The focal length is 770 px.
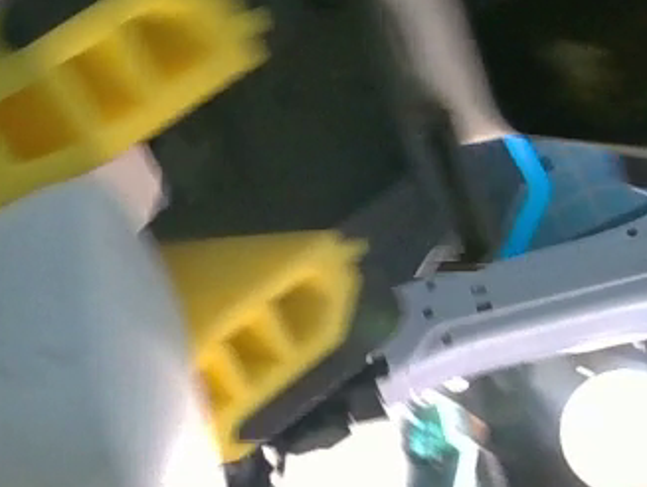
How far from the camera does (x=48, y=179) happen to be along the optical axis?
0.10 m

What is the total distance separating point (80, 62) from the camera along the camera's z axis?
106mm

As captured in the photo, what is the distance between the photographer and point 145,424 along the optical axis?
0.240ft

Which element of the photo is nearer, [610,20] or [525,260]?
[610,20]

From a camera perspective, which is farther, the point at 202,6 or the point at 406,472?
the point at 406,472

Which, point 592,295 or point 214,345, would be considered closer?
point 214,345

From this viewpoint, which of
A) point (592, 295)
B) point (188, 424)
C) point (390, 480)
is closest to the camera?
point (188, 424)

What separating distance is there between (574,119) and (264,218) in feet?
0.18

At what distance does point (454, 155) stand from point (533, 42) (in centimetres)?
4.7

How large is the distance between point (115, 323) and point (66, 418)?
12mm

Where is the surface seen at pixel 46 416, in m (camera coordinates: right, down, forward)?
(-0.025, 0.016, 0.068)

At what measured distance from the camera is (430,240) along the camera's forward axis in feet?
0.47

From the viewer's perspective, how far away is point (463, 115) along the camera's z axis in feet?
0.51

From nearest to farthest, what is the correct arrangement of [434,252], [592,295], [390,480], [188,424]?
[188,424] < [434,252] < [592,295] < [390,480]

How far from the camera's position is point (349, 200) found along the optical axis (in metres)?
0.14

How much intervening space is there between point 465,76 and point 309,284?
0.05m

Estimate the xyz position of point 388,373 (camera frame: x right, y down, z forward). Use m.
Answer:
(0.034, 0.070, 0.422)

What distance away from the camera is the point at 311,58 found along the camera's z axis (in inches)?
5.45

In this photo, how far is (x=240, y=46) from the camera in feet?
0.38

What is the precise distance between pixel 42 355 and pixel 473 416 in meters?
0.95

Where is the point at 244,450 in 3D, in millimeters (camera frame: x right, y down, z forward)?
(-13, 35, 128)

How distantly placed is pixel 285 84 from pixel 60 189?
63 mm

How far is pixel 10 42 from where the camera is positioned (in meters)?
0.10
